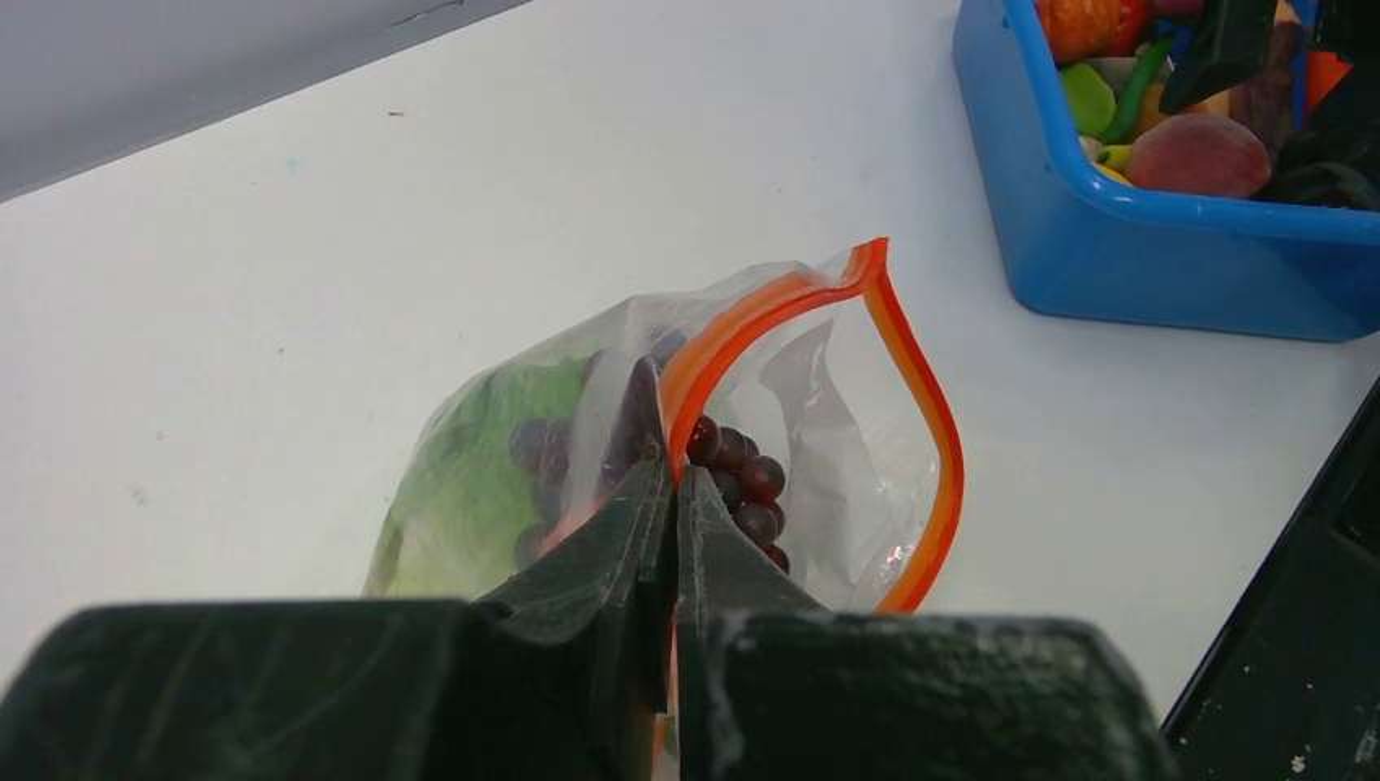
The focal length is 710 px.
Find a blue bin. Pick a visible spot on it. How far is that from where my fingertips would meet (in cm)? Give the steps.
Where the fingertips would meet: at (677, 477), depth ≈ 14.9 cm
Blue bin: at (1123, 253), depth ≈ 40.6 cm
Ahead = object depth - fingertip depth = 40.6 - 14.9 = 25.7 cm
Right of the fingertips ≈ 25.0 cm
Down from the fingertips ≈ -10.1 cm
Straight-line distance = √(ahead² + right² + down²) = √(25.7² + 25.0² + (-10.1)²) = 37.2 cm
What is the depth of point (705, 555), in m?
0.094
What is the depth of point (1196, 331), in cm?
48.5
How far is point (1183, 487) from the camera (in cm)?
41.6
